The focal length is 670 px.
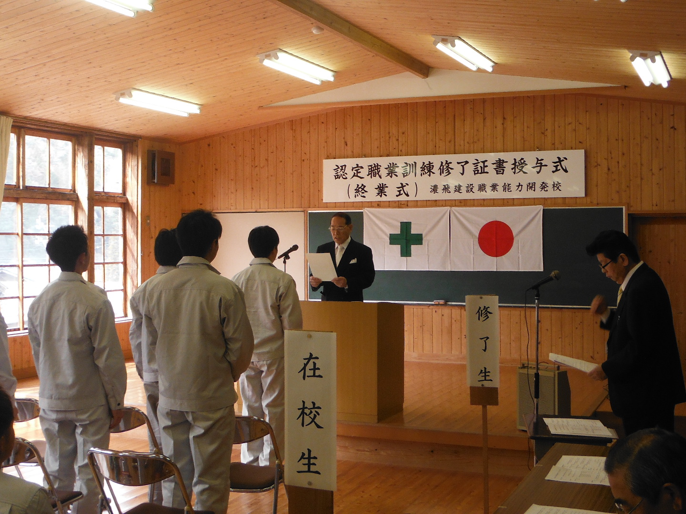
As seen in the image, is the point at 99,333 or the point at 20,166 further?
the point at 20,166

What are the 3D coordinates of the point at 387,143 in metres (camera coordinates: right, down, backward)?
(0.55, -1.42, -8.34)

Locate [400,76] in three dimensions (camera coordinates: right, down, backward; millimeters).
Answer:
(674, -2128, -7865)

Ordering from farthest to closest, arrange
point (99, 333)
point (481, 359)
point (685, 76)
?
point (685, 76), point (481, 359), point (99, 333)

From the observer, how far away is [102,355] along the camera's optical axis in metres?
2.91

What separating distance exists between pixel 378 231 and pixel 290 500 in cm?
619

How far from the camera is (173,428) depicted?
2750 mm

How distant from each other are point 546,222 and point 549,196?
0.30 metres

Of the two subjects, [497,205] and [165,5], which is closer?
[165,5]

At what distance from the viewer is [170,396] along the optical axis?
2.70 metres

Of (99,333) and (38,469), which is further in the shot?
(38,469)

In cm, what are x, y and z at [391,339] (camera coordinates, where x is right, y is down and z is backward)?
(35, 60, -484)

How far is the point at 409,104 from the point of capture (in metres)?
8.22

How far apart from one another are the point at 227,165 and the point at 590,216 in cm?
474

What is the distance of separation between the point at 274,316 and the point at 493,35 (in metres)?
3.12

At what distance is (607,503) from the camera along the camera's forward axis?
1.86 m

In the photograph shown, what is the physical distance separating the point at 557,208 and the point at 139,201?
5226mm

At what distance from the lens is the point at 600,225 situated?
737 centimetres

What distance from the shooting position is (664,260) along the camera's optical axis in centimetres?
732

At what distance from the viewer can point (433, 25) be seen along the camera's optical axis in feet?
17.9

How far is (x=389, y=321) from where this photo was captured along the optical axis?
479 cm

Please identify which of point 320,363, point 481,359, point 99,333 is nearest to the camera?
point 320,363

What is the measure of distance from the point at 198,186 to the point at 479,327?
6471 mm
